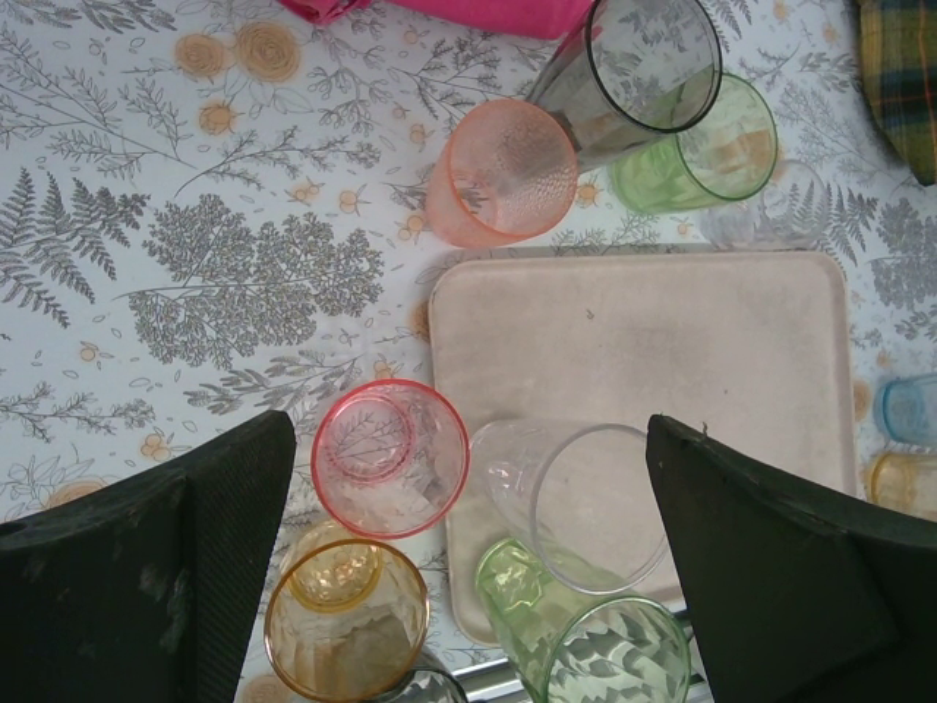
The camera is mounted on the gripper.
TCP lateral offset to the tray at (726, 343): 21 cm to the right
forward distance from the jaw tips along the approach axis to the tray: 23 cm
